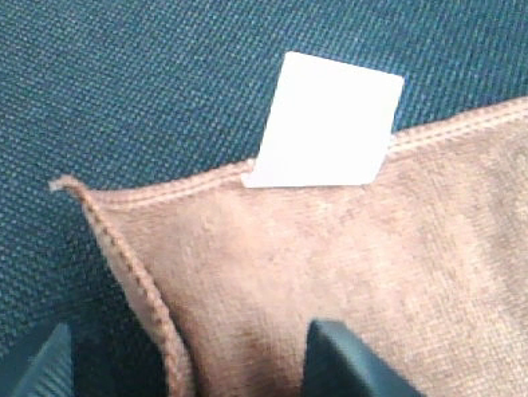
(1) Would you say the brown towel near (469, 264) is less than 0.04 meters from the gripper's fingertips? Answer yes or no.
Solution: no
